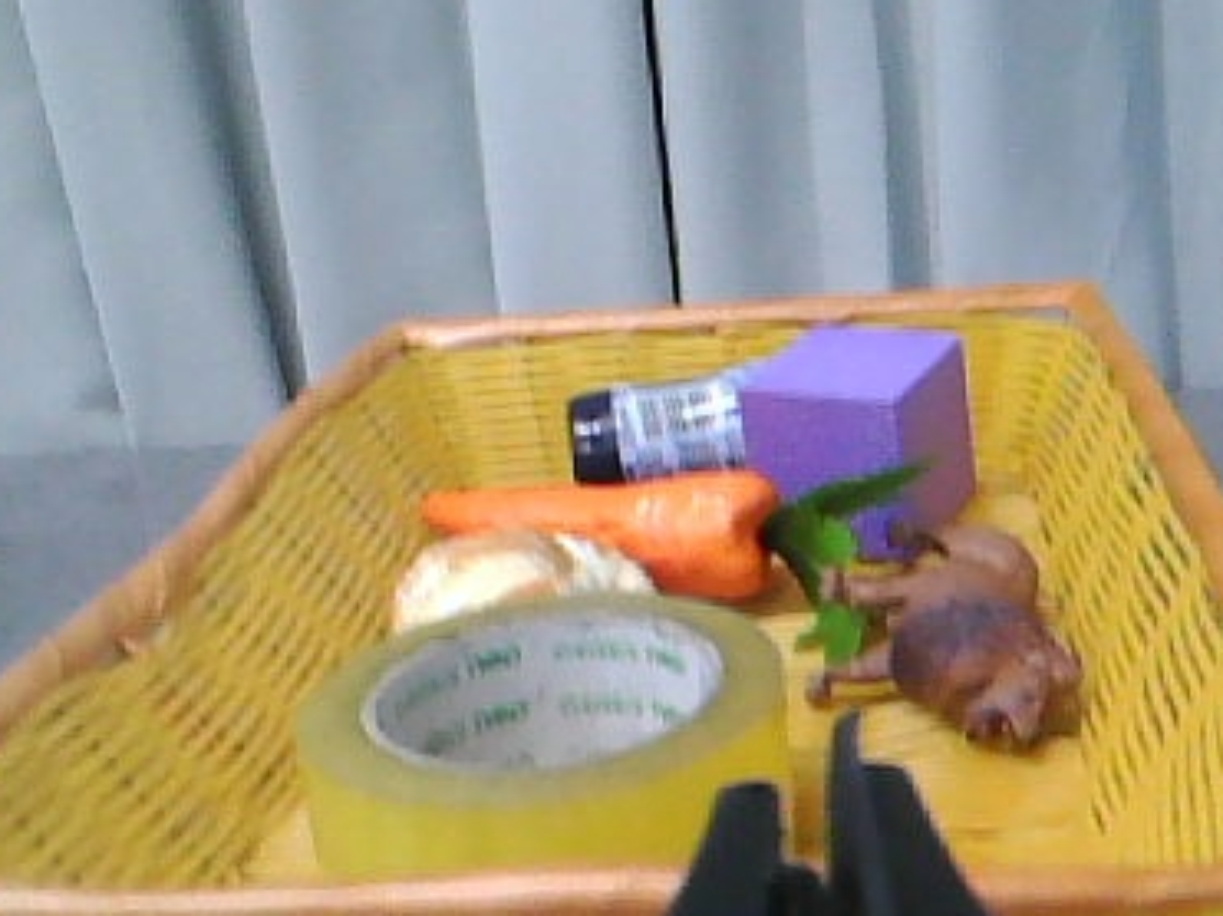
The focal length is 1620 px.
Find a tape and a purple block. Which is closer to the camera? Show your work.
Tape: pixel (558, 726), depth ≈ 42.0 cm
Purple block: pixel (845, 403), depth ≈ 54.0 cm
Compare the depths: 42.0 < 54.0
Closer: tape
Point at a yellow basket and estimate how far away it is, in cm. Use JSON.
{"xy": [84, 858], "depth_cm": 35.8}
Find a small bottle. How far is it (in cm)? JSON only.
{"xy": [634, 429], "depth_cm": 59.6}
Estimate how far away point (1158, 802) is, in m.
0.353
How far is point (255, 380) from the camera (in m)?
0.809
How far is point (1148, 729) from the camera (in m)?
0.385
